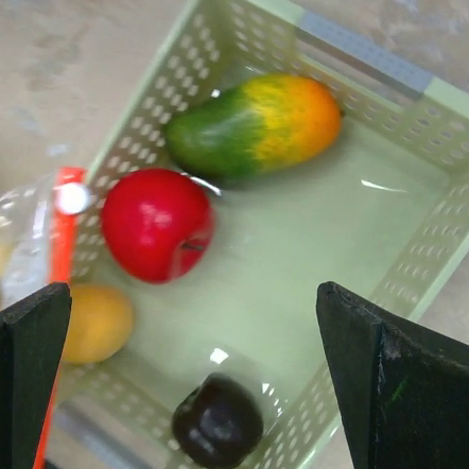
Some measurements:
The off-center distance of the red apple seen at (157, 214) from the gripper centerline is 2.3 cm to the left.
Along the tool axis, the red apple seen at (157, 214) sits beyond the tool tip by 9.9 cm.
